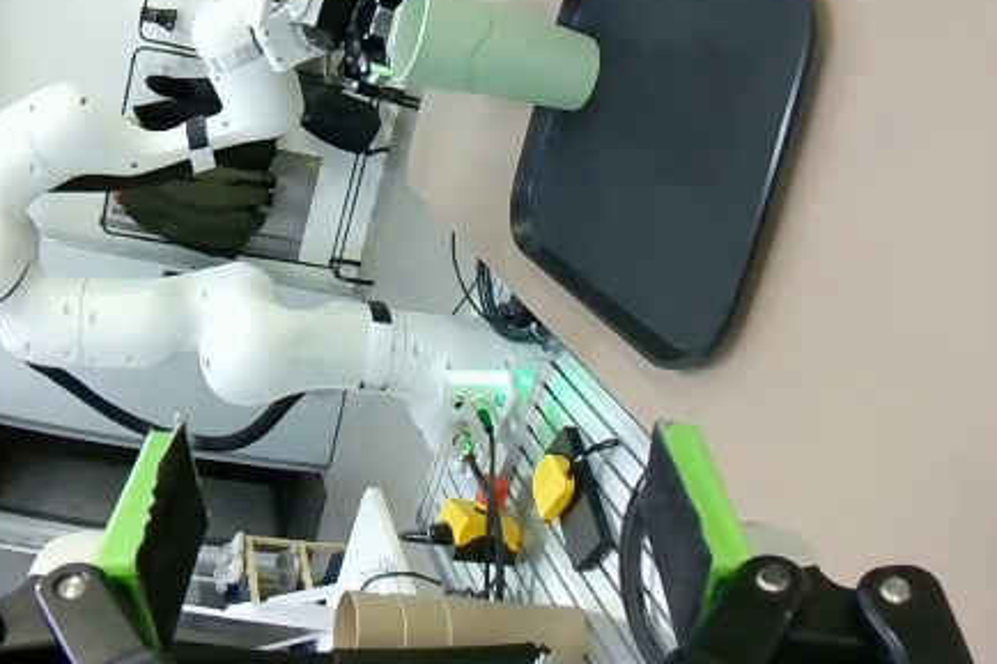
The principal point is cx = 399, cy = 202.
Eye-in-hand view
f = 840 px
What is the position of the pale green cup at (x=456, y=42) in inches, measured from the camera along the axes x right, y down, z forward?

(1.6, -5.1, 24.5)

